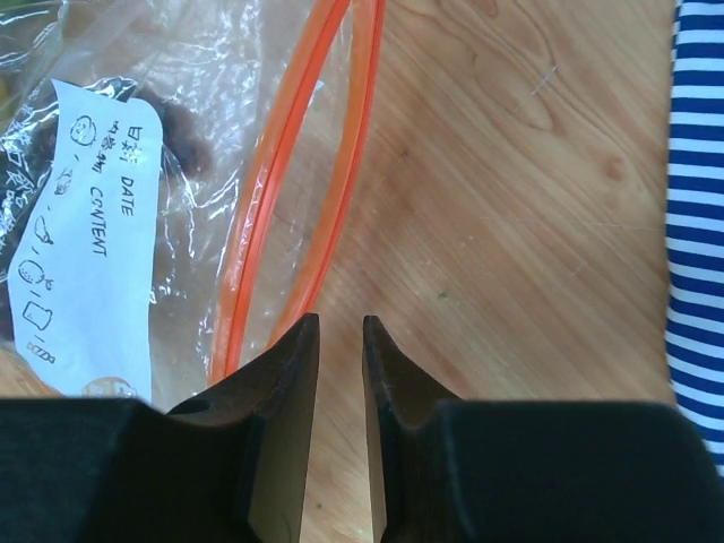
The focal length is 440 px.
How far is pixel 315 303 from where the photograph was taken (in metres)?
0.219

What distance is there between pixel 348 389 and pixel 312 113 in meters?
0.136

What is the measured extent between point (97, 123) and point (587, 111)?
18.5 centimetres

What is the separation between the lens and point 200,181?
8.64 inches

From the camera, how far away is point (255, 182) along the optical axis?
0.684ft

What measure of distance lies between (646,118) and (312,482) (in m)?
0.234

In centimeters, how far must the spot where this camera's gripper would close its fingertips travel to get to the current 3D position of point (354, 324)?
6.8

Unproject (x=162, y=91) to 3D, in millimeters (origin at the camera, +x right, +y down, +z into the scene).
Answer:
(-96, -87, 214)

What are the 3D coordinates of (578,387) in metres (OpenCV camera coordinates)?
(0.100, 0.054, 0.199)

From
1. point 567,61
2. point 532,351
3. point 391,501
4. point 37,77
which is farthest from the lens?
point 37,77

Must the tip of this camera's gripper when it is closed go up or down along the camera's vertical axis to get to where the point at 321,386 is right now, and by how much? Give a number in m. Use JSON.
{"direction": "down", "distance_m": 0.041}

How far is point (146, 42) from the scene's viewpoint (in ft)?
0.697

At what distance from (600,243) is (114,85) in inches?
9.52

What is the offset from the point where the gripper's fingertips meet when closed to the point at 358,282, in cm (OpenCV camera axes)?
(0.6, -1.3, 6.4)

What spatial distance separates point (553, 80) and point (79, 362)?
0.715 feet

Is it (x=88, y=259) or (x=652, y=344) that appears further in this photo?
(x=652, y=344)

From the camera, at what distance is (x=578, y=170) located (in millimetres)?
184

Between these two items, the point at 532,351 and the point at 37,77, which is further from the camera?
the point at 37,77

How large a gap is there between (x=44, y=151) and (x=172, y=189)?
7.4 cm

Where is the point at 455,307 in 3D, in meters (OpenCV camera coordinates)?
(0.045, 0.018, 0.205)

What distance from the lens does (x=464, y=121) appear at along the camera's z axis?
191 mm

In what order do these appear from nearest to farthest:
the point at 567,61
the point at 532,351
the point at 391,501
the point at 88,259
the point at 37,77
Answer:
the point at 391,501 < the point at 88,259 < the point at 567,61 < the point at 532,351 < the point at 37,77

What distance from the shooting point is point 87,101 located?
0.477 ft

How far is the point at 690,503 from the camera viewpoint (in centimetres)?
2.9

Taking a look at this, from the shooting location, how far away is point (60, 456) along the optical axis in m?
0.031

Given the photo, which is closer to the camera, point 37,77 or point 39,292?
point 39,292

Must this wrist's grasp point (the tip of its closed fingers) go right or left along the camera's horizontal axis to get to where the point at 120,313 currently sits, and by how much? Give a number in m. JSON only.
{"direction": "left", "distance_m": 0.079}
